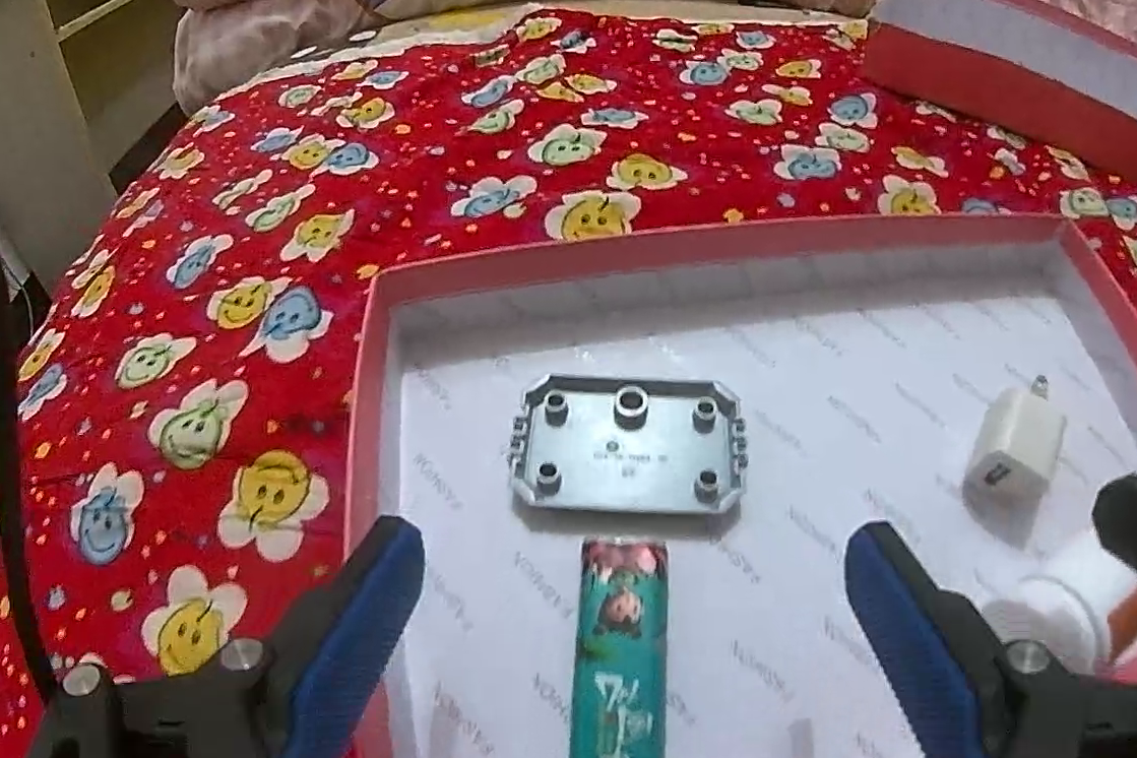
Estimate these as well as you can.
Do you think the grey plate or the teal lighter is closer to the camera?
the teal lighter
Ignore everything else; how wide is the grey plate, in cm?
roughly 4.1 cm
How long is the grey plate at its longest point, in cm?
roughly 6.9 cm
